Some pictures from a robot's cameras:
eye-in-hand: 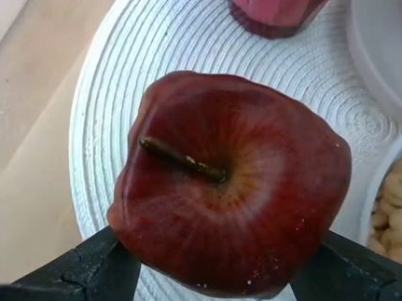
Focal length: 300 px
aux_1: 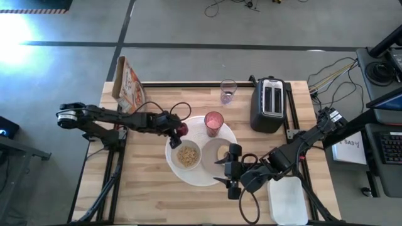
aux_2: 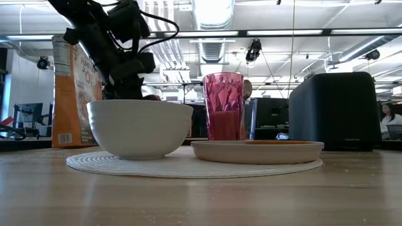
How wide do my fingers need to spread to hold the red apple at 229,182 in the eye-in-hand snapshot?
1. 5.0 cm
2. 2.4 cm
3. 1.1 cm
1
